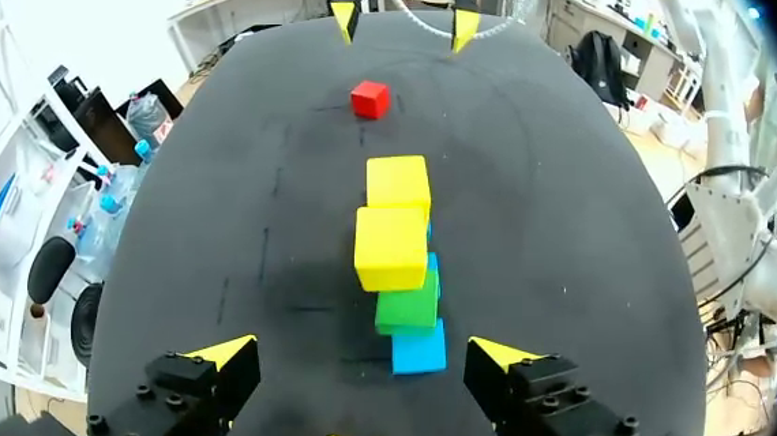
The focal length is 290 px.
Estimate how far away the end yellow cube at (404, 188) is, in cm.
13.8
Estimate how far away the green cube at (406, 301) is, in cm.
14.5
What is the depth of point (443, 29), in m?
0.42
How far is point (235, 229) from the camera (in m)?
0.24
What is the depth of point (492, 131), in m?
0.27
